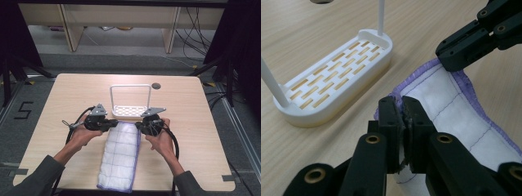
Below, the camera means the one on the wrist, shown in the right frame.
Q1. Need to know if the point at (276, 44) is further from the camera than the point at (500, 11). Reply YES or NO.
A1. YES

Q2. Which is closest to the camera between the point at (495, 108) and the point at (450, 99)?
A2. the point at (450, 99)

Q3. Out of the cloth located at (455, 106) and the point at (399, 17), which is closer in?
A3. the cloth located at (455, 106)

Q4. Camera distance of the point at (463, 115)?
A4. ~15.6 centimetres

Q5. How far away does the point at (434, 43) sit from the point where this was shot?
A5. ~29.3 centimetres

